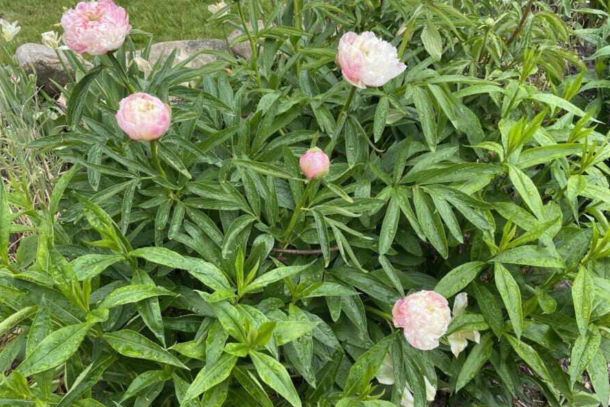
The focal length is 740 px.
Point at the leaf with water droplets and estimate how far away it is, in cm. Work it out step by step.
Pixel: (54, 349)
Edges: (19, 372), (90, 323)
Apparent size = √((90 − 19)² + (372 − 323)²) = 86 px
True size ≈ 10.7 cm
Depth = focal length × true size ÷ apparent size = 740 × 10.7 ÷ 86 = 92.1 cm
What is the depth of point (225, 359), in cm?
99.4
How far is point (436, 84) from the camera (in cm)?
122.4
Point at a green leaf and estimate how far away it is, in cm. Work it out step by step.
Pixel: (185, 265)
Edges: (133, 250), (230, 285)
Apparent size = √((230 − 133)² + (285 − 250)²) = 103 px
True size ≈ 14.2 cm
Depth = focal length × true size ÷ apparent size = 740 × 14.2 ÷ 103 = 102.0 cm
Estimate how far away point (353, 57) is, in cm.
103.8
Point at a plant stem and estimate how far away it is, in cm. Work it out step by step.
Pixel: (252, 45)
Edges: (238, 1), (262, 87)
Apparent size = √((262 − 238)² + (87 − 1)²) = 89 px
True size ≈ 16.1 cm
Depth = focal length × true size ÷ apparent size = 740 × 16.1 ÷ 89 = 133.9 cm
